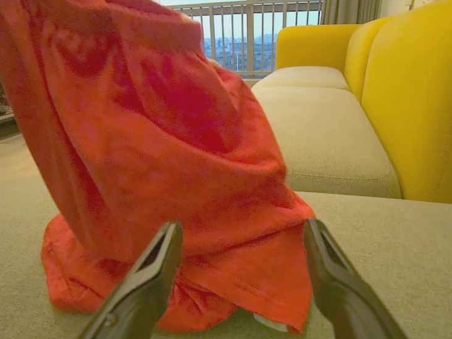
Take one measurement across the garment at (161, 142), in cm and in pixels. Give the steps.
Physical size: about 17.3 cm
Opposite edges: (40, 173), (266, 117)
Size in the image = sqrt((266 - 40)^2 + (173 - 117)^2) = 233 px
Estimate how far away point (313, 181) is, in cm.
62.1
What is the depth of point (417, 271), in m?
0.28
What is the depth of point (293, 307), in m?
0.22
